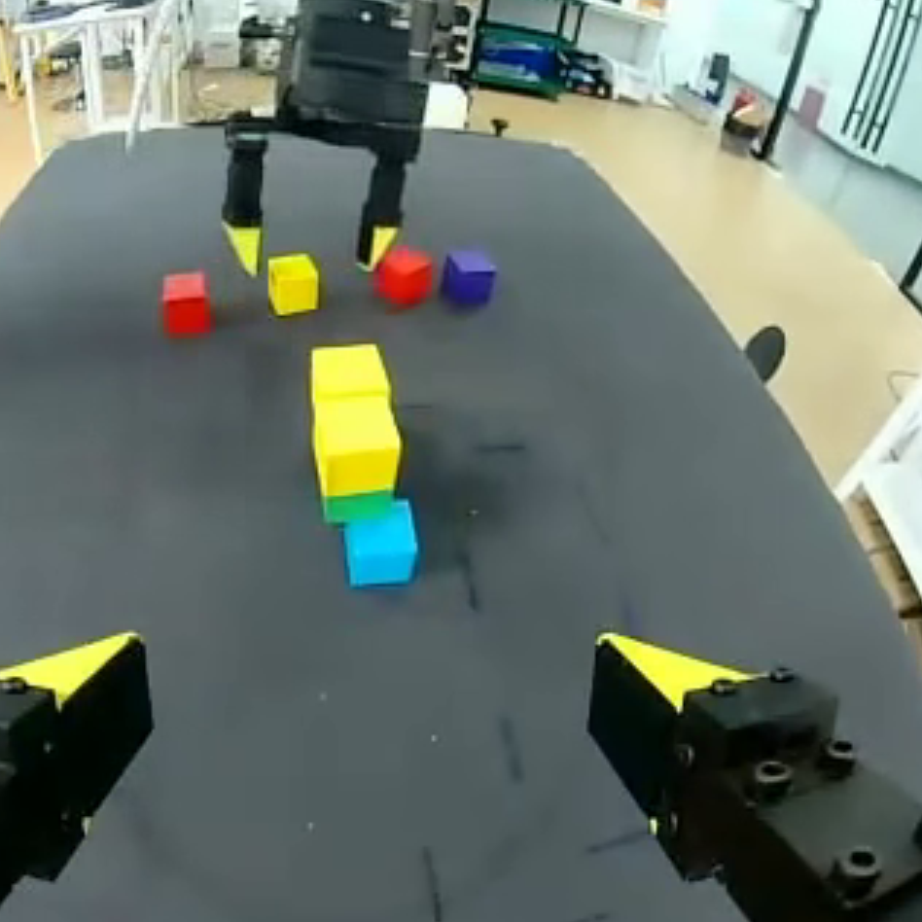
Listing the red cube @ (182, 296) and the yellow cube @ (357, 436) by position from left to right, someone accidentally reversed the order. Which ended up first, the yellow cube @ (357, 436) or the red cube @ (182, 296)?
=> the yellow cube
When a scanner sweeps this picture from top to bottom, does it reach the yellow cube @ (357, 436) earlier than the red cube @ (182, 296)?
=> no
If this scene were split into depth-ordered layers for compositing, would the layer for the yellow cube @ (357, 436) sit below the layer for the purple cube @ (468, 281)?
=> no
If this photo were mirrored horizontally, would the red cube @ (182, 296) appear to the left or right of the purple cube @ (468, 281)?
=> right
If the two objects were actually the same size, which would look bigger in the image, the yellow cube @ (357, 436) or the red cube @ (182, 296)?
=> the yellow cube
